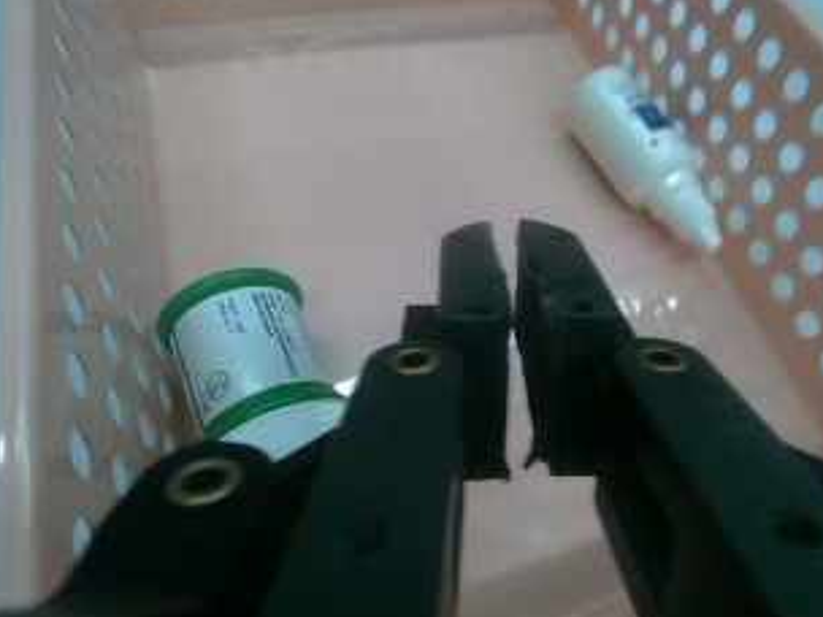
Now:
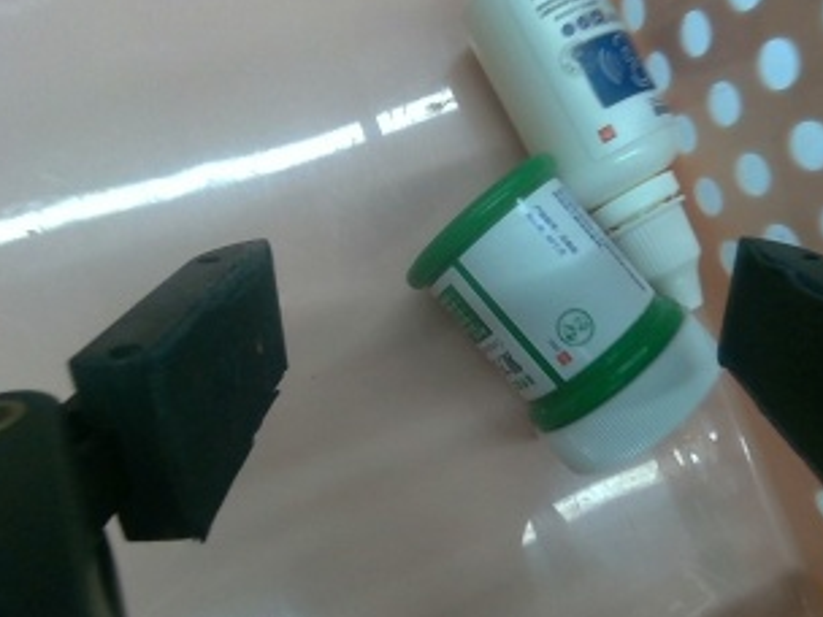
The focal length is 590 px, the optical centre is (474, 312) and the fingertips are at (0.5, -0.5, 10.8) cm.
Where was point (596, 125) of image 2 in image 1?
[648, 139]
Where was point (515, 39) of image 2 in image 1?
[599, 108]
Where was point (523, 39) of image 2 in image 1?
[604, 107]
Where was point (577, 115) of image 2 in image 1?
[636, 135]
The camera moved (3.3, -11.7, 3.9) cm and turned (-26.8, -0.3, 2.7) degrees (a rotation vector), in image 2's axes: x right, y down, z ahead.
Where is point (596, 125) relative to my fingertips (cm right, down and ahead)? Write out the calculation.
Match in image 1: (648, 139)
Lens distortion: small
Corrected for the turn = (648, 139) rotated by (26.8, 0.3, -2.7) degrees = (689, -254)
Shift in y = -254 - 125 = -379 px
Pixels from centre = -254 - 312 = -566 px
Depth = (focal length * move down - pixels from centre * move ahead) / shift = (590 * (-11.7) - (-566) * 3.9) / (-379) = (-6903 - (-2207.4)) / (-379) = -4695.6 / (-379) = 12.4 cm
Right of the camera = (x - centre x) * depth / focal length = (596 - 474) * 12.4 / 590 = 2.6 cm
Down from the camera = (y - centre y) * depth / focal length = (125 - 312) * 12.4 / 590 = -3.9 cm
Offset = (right, down, depth) - fingertips = (2.6, -3.9, 12.4) - (0.5, -0.5, 10.8) = (2.1, -3.4, 1.6) cm
Is that point where the fingertips would close? no
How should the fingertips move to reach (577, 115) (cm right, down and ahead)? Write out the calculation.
Match in image 1: (636, 135)
Lens distortion: small
Corrected for the turn = (636, 135) rotated by (26.8, 0.3, -2.7) degrees = (673, -260)
Shift in y = -260 - 115 = -375 px
Pixels from centre = -260 - 312 = -572 px
Depth = (focal length * move down - pixels from centre * move ahead) / shift = (590 * (-11.7) - (-572) * 3.9) / (-375) = (-6903 - (-2230.8)) / (-375) = -4672.2 / (-375) = 12.5 cm
Right of the camera = (x - centre x) * depth / focal length = (577 - 474) * 12.5 / 590 = 2.2 cm
Down from the camera = (y - centre y) * depth / focal length = (115 - 312) * 12.5 / 590 = -4.2 cm
Offset = (right, down, depth) - fingertips = (2.2, -4.2, 12.5) - (0.5, -0.5, 10.8) = (1.7, -3.7, 1.7) cm
Is that point where the fingertips would close? no
